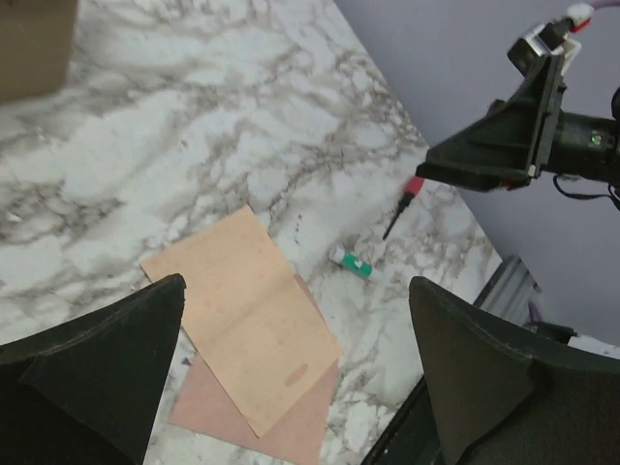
Question: camera-to-spot at (277, 133) minus camera-to-spot at (56, 401) in inches?
Answer: 18.0 inches

Question: what is the distance from camera to the spot at (505, 108) minus the distance to the spot at (130, 351)
I need it in inches.
Answer: 8.3 inches

Question: Is the spot at (231, 319) in excess of 20 inches from the lens?
Answer: No

Question: So is the spot at (97, 212) further from the camera than 23 inches, would you say?
Answer: No

